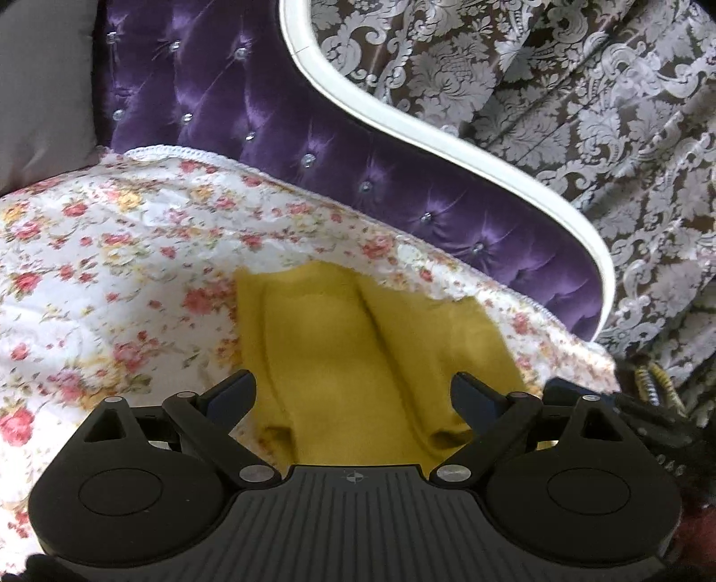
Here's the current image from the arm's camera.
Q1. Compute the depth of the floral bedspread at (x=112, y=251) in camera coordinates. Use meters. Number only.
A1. 0.215

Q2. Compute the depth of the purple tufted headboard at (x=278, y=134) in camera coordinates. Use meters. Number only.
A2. 0.409

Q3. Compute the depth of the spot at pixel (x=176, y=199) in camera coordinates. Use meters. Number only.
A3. 0.293

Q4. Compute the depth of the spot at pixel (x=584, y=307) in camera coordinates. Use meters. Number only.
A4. 0.529

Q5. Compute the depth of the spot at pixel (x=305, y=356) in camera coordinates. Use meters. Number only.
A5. 0.226

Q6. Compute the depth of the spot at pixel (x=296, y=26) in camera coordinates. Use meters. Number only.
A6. 0.348

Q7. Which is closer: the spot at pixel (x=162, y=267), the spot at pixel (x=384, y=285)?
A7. spot at pixel (x=162, y=267)

